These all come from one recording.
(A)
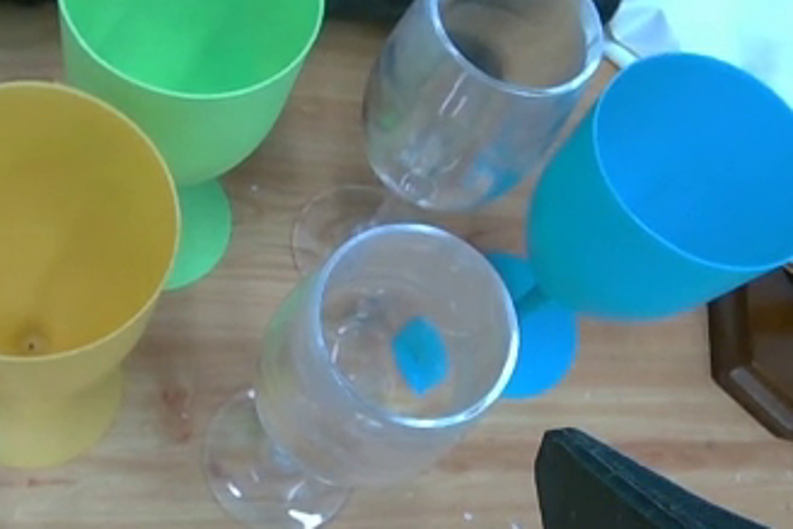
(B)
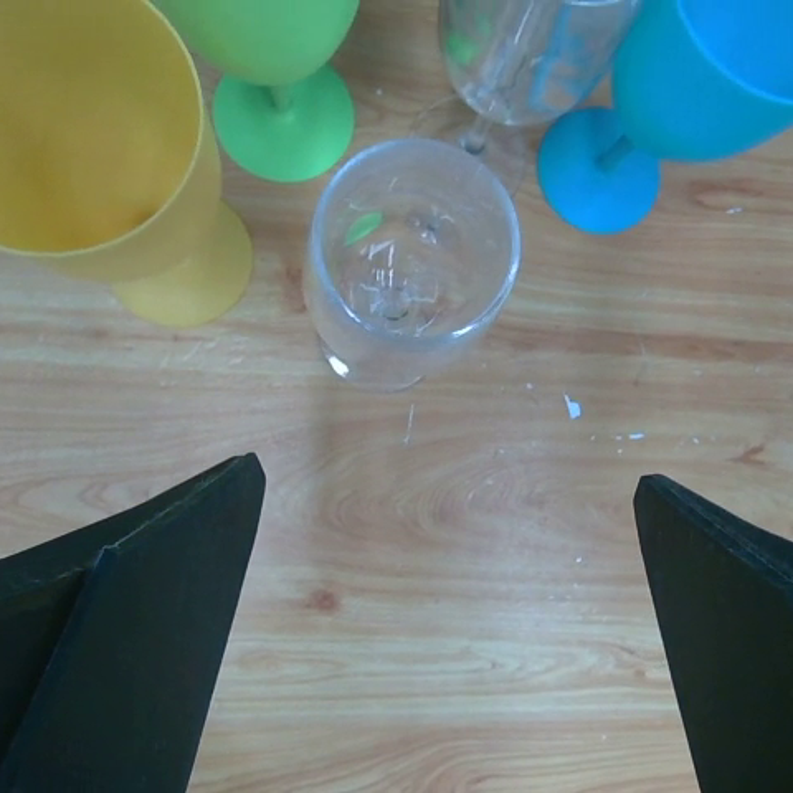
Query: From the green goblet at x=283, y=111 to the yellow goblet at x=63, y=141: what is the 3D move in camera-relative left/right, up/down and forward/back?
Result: left by 2.2 in, down by 2.2 in and back by 4.0 in
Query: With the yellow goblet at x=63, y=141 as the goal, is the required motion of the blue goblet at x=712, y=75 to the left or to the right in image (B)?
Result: left
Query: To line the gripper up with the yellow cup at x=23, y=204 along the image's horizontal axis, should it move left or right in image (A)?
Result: left
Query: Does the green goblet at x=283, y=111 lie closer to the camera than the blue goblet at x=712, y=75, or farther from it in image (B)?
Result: farther
